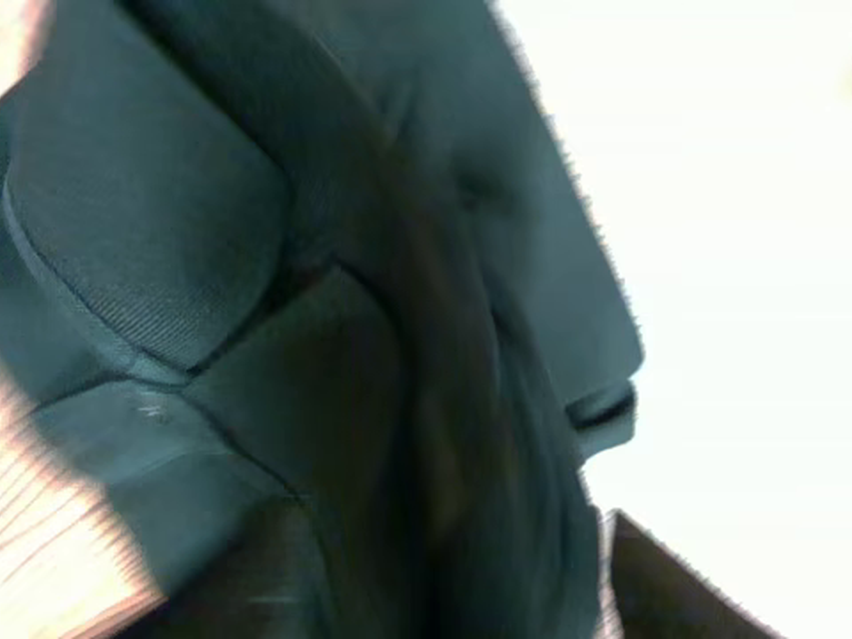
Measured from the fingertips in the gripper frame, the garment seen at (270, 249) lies 0.06 metres to the left, 0.01 metres up and 0.10 metres forward.
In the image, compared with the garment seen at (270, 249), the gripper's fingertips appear lower.
